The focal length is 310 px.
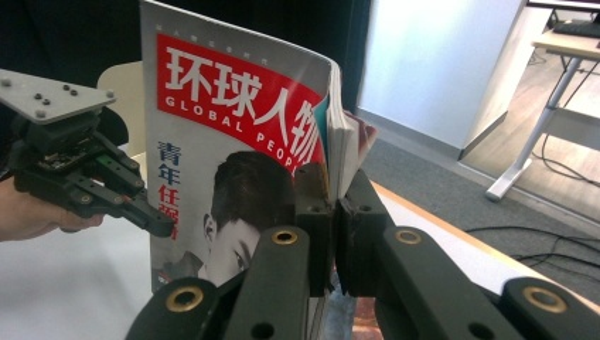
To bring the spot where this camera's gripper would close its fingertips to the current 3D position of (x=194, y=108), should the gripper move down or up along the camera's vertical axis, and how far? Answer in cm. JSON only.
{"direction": "up", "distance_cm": 4.0}

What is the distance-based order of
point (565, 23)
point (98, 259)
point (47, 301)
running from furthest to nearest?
point (565, 23) → point (98, 259) → point (47, 301)

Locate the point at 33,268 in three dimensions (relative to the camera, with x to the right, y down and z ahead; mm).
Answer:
(-335, 125, 385)

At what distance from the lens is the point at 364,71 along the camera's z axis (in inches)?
79.00

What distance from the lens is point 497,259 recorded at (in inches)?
16.62

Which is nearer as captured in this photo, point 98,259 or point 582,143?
point 98,259

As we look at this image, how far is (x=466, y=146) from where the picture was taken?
176.2cm

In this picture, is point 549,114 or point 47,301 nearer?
point 47,301

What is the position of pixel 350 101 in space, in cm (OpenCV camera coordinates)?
(33.8, -45.2, 204.6)

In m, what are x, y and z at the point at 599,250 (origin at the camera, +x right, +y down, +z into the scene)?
(1.272, 0.342, 1.300)

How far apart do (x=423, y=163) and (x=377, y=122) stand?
1.501ft

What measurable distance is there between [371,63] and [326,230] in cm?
203.6

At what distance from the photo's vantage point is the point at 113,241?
0.423m

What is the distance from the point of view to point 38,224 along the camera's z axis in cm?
26.6

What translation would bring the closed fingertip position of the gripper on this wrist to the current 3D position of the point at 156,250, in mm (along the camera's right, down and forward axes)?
(-131, 62, 150)

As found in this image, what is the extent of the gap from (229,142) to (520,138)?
94.92 inches

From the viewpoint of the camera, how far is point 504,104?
1973mm

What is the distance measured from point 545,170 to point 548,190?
8.02 inches

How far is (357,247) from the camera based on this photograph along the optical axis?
0.076 metres

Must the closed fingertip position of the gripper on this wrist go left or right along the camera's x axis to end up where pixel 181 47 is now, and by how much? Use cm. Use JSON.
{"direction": "left", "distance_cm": 6.6}

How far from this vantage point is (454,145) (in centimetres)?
178.3

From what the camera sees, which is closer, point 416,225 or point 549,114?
point 416,225

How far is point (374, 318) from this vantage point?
0.323 metres

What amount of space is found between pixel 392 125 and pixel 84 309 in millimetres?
1918

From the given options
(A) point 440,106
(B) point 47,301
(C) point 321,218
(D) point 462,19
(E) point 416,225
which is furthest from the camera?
(A) point 440,106

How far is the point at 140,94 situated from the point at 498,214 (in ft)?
5.140

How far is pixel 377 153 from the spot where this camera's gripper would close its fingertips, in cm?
178.4
